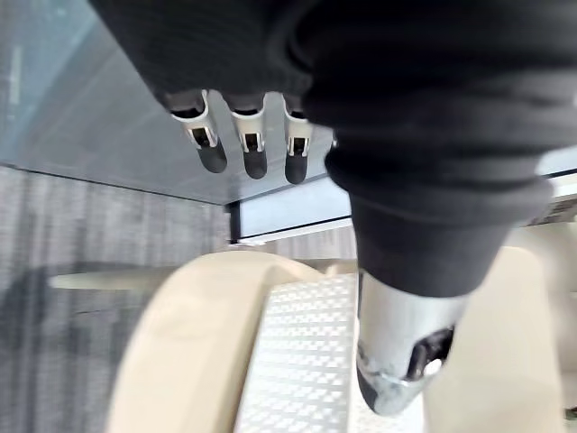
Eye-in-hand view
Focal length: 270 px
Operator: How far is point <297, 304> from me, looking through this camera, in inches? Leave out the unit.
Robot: 12.7
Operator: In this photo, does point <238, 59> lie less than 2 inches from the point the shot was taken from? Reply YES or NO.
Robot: NO.
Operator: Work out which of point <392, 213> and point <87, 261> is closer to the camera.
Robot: point <392, 213>
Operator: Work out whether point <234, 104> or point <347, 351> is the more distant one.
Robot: point <347, 351>
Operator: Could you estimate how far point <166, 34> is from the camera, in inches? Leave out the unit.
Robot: 2.5
